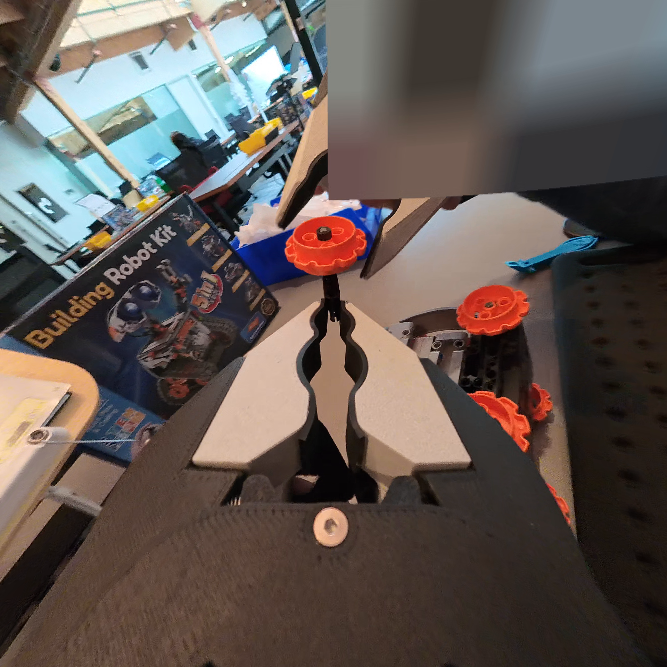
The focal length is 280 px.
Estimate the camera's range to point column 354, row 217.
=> 44.0 centimetres.
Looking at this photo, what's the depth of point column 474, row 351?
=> Point column 474, row 351 sits about 20.2 centimetres away.
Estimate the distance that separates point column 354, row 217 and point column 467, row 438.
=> Best guess: 42.6 centimetres.
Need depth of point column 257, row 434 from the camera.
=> Maybe 7.0 centimetres.
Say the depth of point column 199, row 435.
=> 6.9 centimetres from the camera.
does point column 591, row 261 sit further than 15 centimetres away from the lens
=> yes
